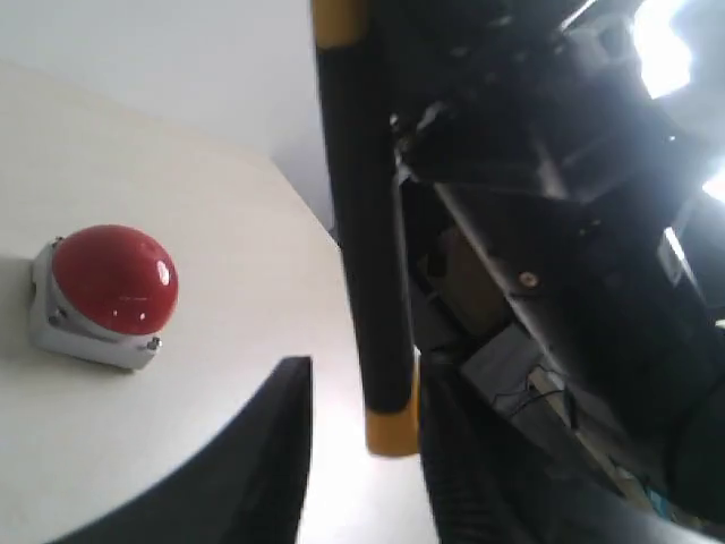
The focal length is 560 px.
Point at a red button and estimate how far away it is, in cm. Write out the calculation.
Location: (113, 278)
Endpoints: (86, 360), (119, 224)
Apparent span = sqrt((119 - 86)**2 + (360 - 224)**2) = 140 px
True span ~ 9.6 cm
Distance from the camera = focal length * true span / apparent span = 560 * 9.6 / 140 = 38.4 cm
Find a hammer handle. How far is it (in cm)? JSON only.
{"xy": [360, 228], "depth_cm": 10.6}
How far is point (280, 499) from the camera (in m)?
0.08
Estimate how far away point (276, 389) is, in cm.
9.8
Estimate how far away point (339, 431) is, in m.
0.58
